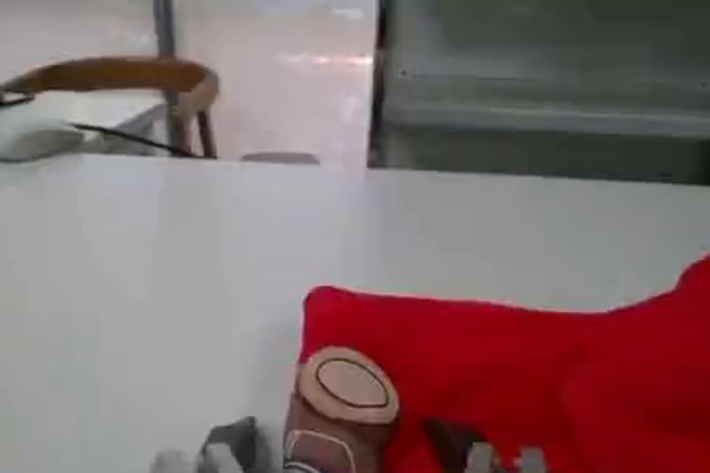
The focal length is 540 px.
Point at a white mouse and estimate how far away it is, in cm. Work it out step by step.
Position in the image: (25, 140)
Edge pixels: (34, 119), (36, 158)
Span in the image = sqrt((36 - 34)^2 + (158 - 119)^2) = 39 px
Real span: about 4.4 cm
Depth = focal length * real span / span in the image = 540 * 4.4 / 39 = 60.9 cm
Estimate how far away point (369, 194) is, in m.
0.50
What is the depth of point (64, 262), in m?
0.37
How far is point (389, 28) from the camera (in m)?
1.44
